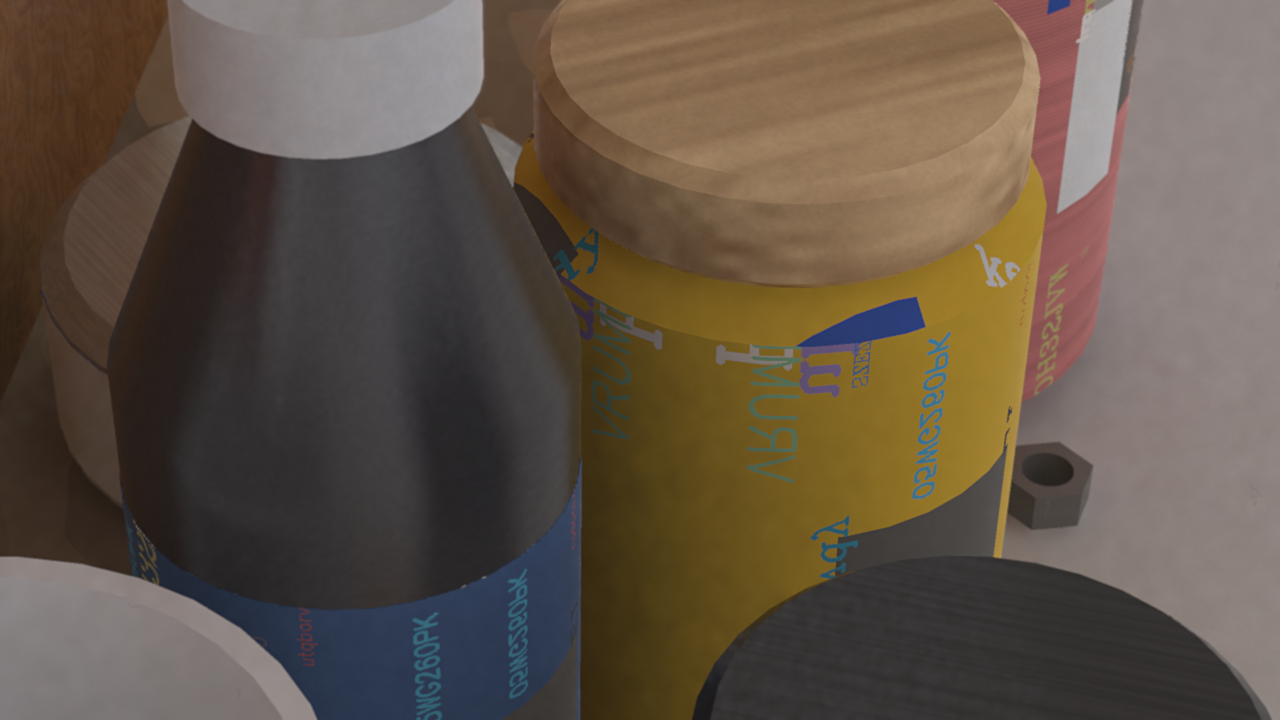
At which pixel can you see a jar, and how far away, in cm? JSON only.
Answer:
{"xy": [780, 303], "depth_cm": 32.3}

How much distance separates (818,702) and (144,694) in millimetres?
70

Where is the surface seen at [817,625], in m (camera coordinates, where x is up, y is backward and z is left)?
(-0.026, -0.272, -0.017)

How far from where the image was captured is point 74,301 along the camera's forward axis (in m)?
0.420

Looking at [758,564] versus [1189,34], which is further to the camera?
[1189,34]

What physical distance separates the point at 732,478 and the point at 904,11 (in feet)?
0.200

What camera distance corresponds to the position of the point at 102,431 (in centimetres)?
42.1

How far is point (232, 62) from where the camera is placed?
0.259 meters

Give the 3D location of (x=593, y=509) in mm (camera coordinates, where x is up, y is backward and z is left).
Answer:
(-19, -349, 6)

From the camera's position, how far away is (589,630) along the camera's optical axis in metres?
0.362

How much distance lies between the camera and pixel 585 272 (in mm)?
331

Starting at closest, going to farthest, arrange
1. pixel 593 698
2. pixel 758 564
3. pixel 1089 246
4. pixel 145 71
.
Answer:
pixel 758 564
pixel 593 698
pixel 1089 246
pixel 145 71

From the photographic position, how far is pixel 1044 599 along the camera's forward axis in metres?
0.276

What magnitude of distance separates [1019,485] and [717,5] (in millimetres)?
121

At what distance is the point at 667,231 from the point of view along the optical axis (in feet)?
1.050

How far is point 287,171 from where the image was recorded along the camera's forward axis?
0.876ft

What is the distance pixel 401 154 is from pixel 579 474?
0.164 ft
